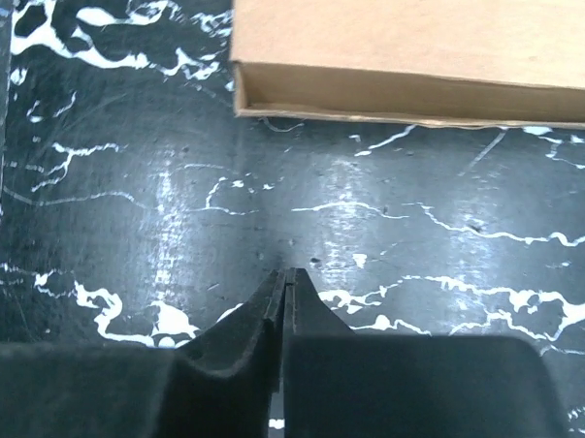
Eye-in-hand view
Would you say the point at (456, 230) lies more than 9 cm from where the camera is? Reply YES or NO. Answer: YES.
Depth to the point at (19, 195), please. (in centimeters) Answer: Roughly 18.9 cm.
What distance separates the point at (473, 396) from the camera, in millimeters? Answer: Roughly 30 mm.
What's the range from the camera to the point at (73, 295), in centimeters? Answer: Roughly 19.0 cm.
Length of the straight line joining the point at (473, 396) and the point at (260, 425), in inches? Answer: Roughly 2.2 in.
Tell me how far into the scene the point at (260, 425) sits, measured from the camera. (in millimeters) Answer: Roughly 76 mm.
